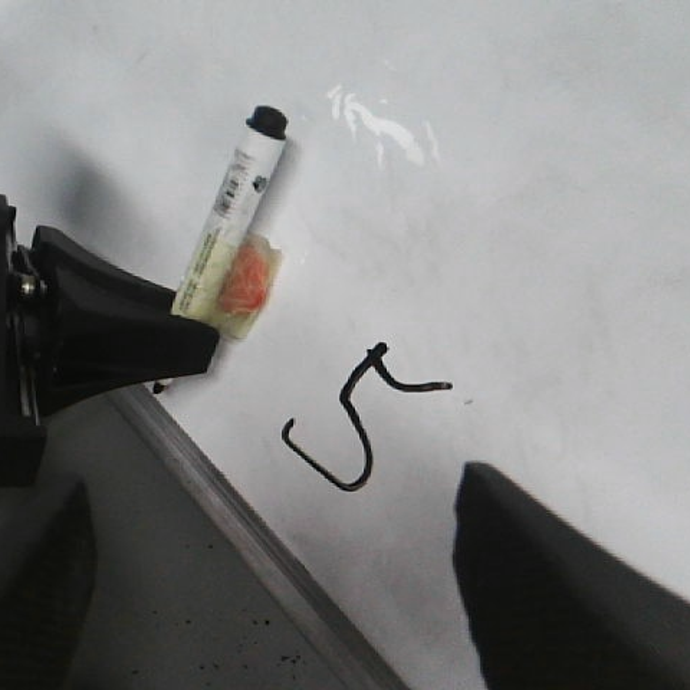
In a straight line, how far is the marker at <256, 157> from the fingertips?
170 millimetres
